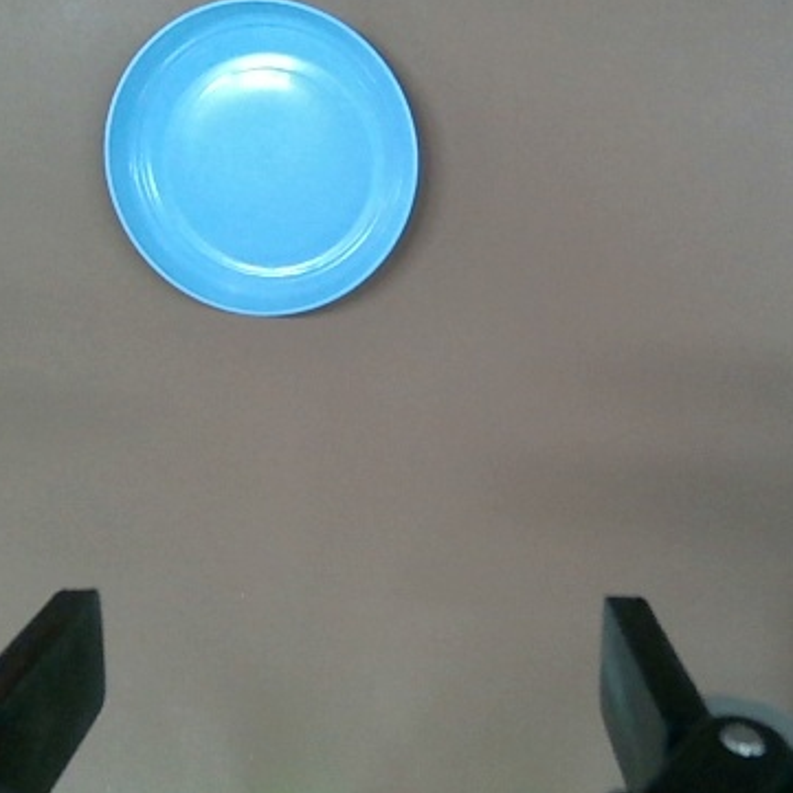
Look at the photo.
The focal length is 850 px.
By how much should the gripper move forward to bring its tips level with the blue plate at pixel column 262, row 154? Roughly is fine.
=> 40 centimetres.
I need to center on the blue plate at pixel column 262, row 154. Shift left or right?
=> Left.
